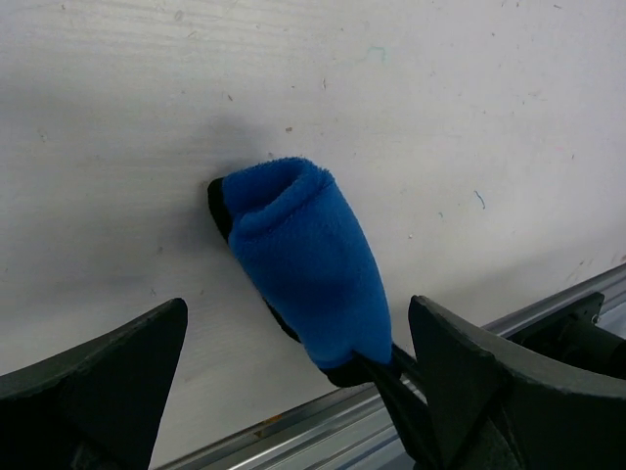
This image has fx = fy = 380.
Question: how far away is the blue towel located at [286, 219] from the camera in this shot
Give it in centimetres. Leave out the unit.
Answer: 15.6

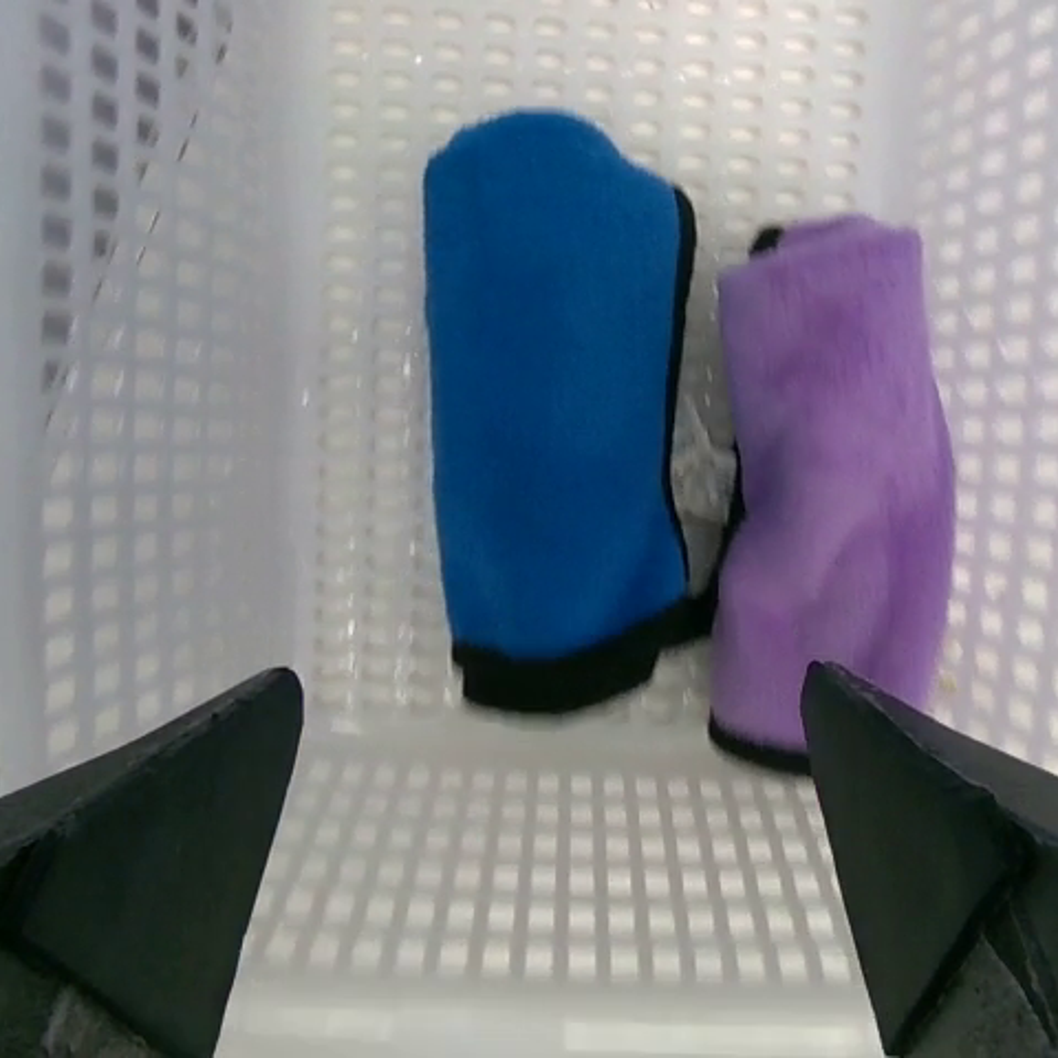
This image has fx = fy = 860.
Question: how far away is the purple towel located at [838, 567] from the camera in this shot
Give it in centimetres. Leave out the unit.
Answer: 22.1

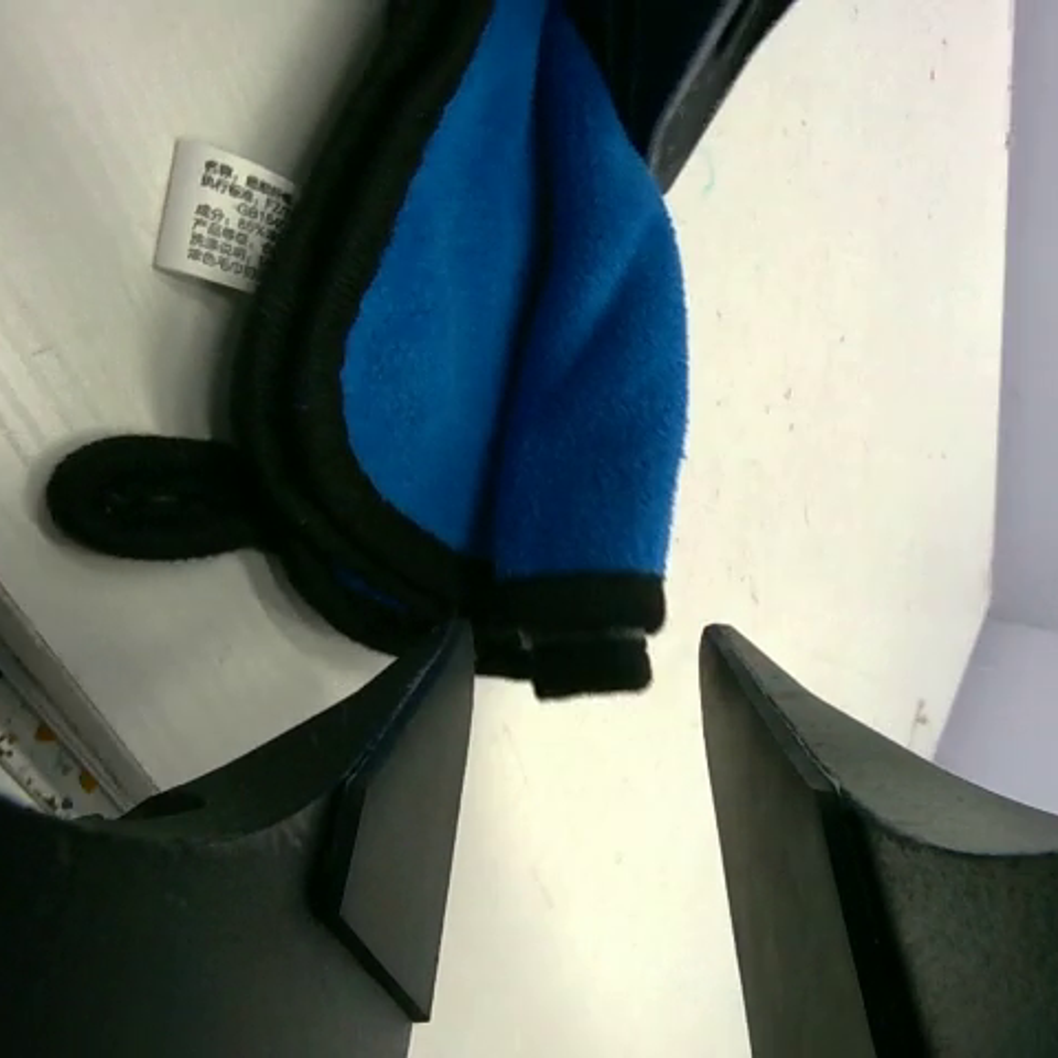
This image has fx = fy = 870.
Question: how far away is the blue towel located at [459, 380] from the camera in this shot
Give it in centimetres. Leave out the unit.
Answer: 16.3

